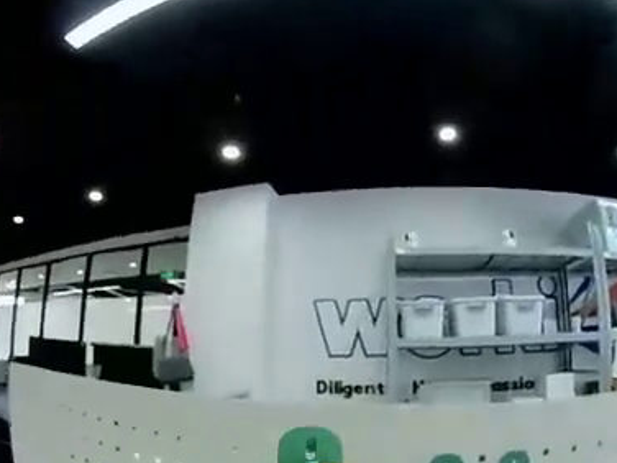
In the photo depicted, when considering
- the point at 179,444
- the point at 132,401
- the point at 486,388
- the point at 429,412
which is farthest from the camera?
the point at 486,388

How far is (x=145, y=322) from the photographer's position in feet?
11.52

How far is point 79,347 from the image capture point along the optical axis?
2360 mm

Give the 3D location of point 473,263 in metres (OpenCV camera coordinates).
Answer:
(1.154, 0.183, 2.242)

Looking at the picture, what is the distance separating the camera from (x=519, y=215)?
2.63 meters

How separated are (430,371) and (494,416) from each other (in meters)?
2.40

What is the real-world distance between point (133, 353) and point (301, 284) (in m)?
1.96

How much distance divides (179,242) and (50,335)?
2657 millimetres

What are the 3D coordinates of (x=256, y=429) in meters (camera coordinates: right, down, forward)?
(-0.038, 0.140, 0.218)

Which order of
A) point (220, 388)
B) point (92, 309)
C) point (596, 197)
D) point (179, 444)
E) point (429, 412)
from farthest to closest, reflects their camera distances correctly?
point (92, 309), point (596, 197), point (220, 388), point (179, 444), point (429, 412)

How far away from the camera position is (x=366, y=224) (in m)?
2.86

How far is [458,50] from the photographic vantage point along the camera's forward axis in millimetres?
1974

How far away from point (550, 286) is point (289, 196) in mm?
2392

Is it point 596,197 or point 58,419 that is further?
point 596,197

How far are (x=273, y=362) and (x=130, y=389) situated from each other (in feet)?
8.24

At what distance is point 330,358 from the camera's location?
98.97 inches

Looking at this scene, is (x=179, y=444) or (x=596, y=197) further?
(x=596, y=197)

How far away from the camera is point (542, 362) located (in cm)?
208.8

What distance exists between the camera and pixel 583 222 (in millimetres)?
2146

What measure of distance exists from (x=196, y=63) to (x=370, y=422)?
2661mm

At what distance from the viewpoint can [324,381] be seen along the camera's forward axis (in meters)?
2.45

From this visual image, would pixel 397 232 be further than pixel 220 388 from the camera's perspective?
Yes

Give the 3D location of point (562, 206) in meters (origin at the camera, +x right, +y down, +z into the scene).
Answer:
(2.296, -0.370, 2.575)
